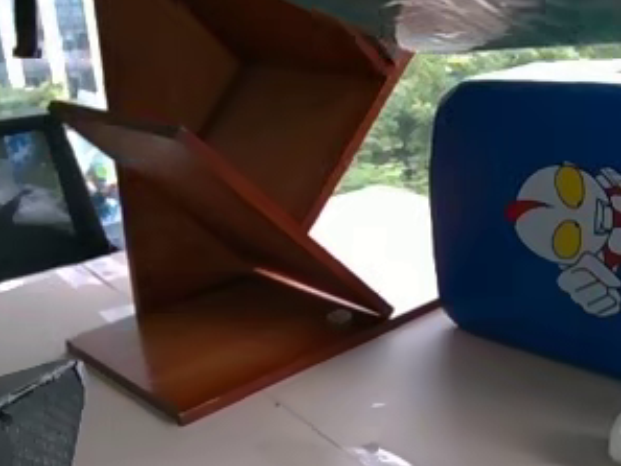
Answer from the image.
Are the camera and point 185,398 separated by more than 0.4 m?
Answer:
Yes
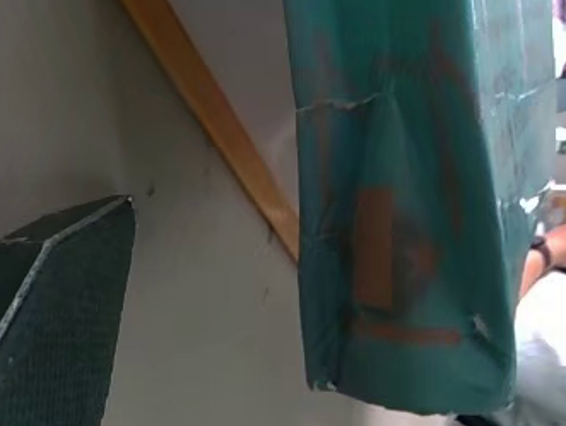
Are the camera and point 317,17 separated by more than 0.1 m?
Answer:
No
